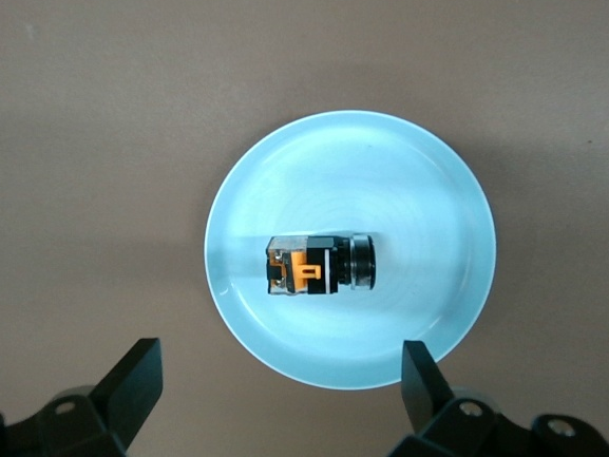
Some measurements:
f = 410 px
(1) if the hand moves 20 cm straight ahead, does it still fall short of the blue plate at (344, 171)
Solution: No.
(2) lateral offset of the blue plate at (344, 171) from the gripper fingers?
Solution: Right 3.4 cm.
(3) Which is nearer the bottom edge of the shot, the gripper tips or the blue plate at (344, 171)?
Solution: The gripper tips.
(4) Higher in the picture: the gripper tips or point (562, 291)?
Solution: Point (562, 291).
